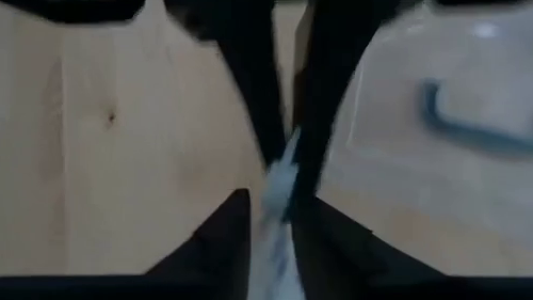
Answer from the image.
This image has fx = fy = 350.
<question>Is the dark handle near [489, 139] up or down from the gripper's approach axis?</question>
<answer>Down.</answer>
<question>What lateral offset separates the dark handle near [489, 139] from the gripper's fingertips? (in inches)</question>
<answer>Right 6.9in.</answer>
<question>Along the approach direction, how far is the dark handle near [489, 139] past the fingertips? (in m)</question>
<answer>Approx. 0.146m.</answer>
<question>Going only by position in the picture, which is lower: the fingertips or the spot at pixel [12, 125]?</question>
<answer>The fingertips.</answer>
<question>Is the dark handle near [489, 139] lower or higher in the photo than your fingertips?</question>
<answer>Higher.</answer>
